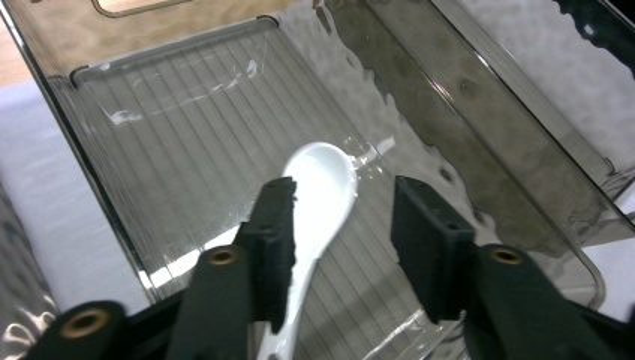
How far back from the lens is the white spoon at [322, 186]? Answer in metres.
0.187 m

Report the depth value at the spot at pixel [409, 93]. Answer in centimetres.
17.8 cm

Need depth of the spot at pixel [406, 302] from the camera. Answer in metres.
0.191 m

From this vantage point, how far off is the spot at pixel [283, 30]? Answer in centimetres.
25.0 cm

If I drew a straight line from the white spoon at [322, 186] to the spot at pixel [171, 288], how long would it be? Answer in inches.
3.8 in

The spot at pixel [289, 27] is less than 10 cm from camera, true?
no

